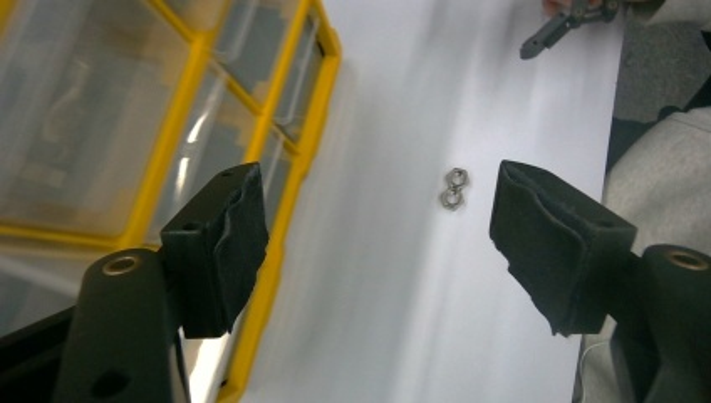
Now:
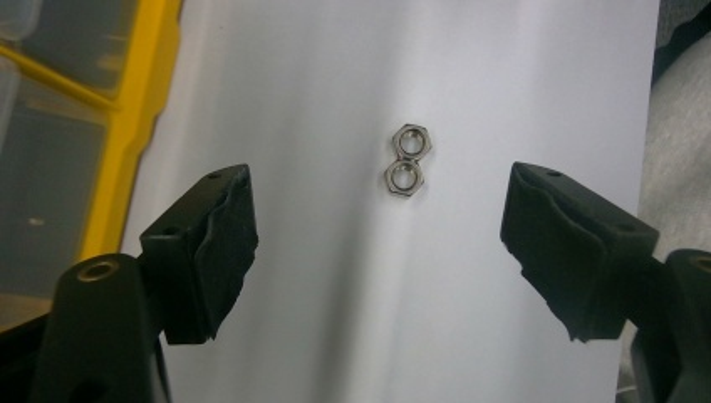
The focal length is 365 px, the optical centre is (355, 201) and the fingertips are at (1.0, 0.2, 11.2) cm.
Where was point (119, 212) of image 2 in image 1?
[288, 220]
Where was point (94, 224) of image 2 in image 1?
[276, 228]
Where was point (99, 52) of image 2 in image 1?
[291, 125]
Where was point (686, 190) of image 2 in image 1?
[640, 216]
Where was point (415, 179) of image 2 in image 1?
[459, 199]
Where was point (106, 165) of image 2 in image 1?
[288, 183]
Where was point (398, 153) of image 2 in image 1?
[449, 184]
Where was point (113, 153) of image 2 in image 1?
[293, 177]
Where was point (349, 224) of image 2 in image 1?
[419, 223]
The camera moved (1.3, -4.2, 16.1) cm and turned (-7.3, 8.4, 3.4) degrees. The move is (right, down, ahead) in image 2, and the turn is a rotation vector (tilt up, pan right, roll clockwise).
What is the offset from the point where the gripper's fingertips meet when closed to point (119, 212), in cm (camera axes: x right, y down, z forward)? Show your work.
Match in image 1: (288, 220)
Lens distortion: small
Without the rotation = (288, 220) rotated by (7.3, -8.4, -3.4) degrees = (231, 179)
Parallax in x = 231 - 119 = 112 px
Pixels from centre = 231 - 355 = -124 px
Depth = (focal length * move right - pixels from centre * move ahead) / parallax = (365 * 1.3 - (-124) * 16.1) / 112 = (474.5 - (-1996.4)) / 112 = 2470.9 / 112 = 22.1 cm
Right of the camera = (x - centre x) * depth / focal length = (119 - 355) * 22.1 / 365 = -14.3 cm
Down from the camera = (y - centre y) * depth / focal length = (212 - 201) * 22.1 / 365 = 0.7 cm
From the fingertips = (right, down, depth) - fingertips = (-14.3, 0.7, 22.1) - (1.0, 0.2, 11.2) = (-15.3, 0.5, 10.9) cm
Between the fingers? no
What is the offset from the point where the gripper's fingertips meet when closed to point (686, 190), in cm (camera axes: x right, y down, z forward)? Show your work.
Match in image 1: (640, 216)
Lens distortion: small
Without the rotation = (640, 216) rotated by (7.3, -8.4, -3.4) degrees = (562, 156)
Parallax in x = 562 - 686 = -124 px
Pixels from centre = 562 - 355 = 207 px
Depth = (focal length * move right - pixels from centre * move ahead) / parallax = (365 * 1.3 - 207 * 16.1) / (-124) = (474.5 - 3332.7) / (-124) = -2858.2 / (-124) = 23.0 cm
Right of the camera ≈ 21.1 cm
Down from the camera ≈ -0.7 cm
From the fingertips = (right, down, depth) - fingertips = (21.1, -0.7, 23.0) - (1.0, 0.2, 11.2) = (20.1, -0.9, 11.8) cm
Between the fingers? no
